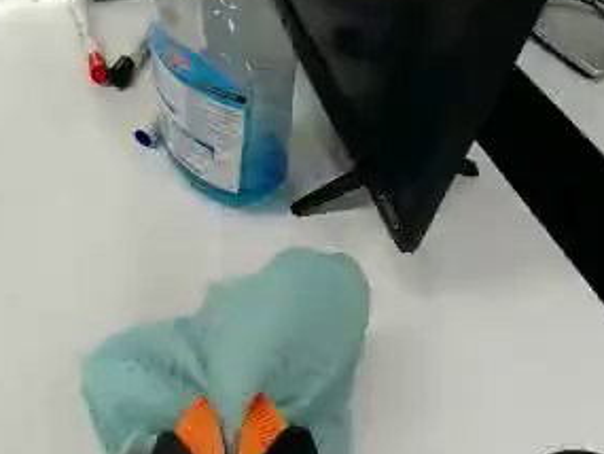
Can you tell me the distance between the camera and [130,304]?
0.33 m

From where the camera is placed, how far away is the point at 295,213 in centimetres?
39.6

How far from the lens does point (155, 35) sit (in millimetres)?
334

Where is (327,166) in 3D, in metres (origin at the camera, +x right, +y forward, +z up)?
(0.018, 0.435, 0.046)

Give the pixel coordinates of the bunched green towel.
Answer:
[282, 342]

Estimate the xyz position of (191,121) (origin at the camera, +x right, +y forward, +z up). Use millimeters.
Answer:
(-74, 348, 68)

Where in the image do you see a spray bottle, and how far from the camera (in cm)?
(221, 73), 31.4 cm

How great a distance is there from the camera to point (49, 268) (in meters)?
0.34

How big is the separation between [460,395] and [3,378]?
0.29 m

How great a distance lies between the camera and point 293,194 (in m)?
0.41

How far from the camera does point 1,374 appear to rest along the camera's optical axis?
0.28 meters

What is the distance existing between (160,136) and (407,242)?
22.8cm

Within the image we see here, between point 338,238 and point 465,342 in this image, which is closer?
point 465,342

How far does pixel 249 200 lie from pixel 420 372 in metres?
0.17

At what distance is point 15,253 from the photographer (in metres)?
0.34

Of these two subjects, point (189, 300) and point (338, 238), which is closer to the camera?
point (189, 300)

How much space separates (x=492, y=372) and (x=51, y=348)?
11.13 inches

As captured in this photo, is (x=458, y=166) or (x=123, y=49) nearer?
(x=458, y=166)

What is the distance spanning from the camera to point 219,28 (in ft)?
1.02
